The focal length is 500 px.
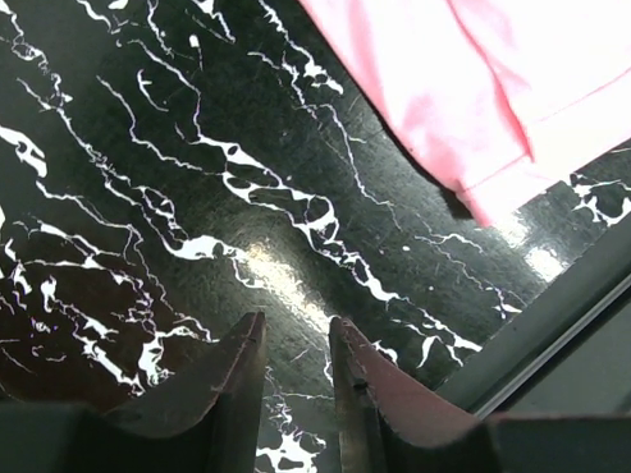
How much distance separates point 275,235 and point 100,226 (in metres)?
0.110

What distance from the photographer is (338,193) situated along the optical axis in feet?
1.003

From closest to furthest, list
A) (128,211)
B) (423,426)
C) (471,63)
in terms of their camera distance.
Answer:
(423,426) → (471,63) → (128,211)

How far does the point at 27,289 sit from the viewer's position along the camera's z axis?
1.035ft

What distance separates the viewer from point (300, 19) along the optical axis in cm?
29.2

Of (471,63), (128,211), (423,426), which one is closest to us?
(423,426)

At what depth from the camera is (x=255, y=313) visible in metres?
0.154

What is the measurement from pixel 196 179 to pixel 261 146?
0.147 ft

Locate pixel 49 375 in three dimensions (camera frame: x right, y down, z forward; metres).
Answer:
(-0.179, 0.093, 0.324)

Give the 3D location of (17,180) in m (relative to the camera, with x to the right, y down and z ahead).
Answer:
(-0.186, -0.035, 0.306)

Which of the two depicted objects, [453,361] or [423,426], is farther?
[453,361]

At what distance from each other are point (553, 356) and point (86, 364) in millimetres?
306

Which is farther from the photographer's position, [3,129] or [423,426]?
[3,129]

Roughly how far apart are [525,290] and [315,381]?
0.476 ft

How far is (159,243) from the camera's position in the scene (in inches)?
12.24

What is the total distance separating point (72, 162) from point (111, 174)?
2.5 centimetres

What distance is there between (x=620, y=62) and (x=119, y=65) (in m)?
0.285

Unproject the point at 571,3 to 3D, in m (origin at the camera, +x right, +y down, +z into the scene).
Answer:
(0.141, -0.128, 0.283)

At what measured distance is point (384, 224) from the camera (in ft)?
1.010

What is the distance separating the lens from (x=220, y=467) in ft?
0.232

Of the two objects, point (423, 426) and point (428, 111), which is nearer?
point (423, 426)

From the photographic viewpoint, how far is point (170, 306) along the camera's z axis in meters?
0.316

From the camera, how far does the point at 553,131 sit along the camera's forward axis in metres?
0.285
